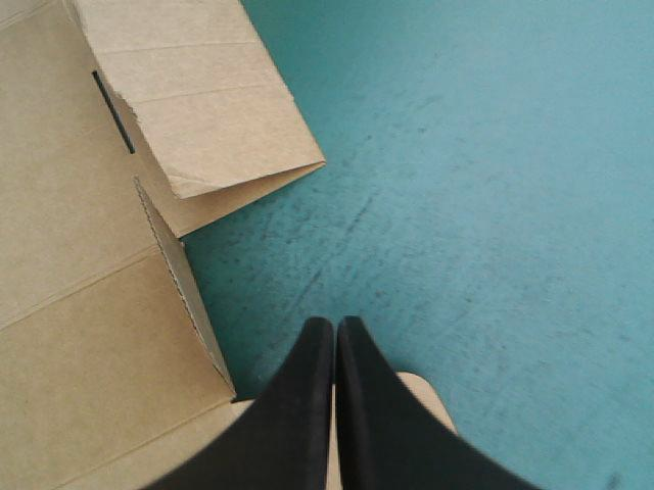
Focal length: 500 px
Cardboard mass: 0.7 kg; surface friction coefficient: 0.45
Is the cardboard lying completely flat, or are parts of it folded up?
Parts are folded up
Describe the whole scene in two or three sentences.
A piece of brown cardboard with creases and folded flaps lies on a teal surface, filling the left side of the view. Two dark, tapering gripper fingers reach in from the bottom edge. The right side of the surface is empty.
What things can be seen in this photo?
A folded brown cardboard box, a teal surface and two dark gripper fingers.
Has the spot at column 617, row 253 got more than 20 inches of space between it and the camera?
No
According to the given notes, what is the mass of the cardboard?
0.7 kg
What's the distance to the box @ column 83, row 338 from the camera position? Answer in inches. Digits only.
11.8
Give the 3D distance separating the spot at column 617, row 253 and the spot at column 477, row 333. Answer in inches. Digits only.
3.7
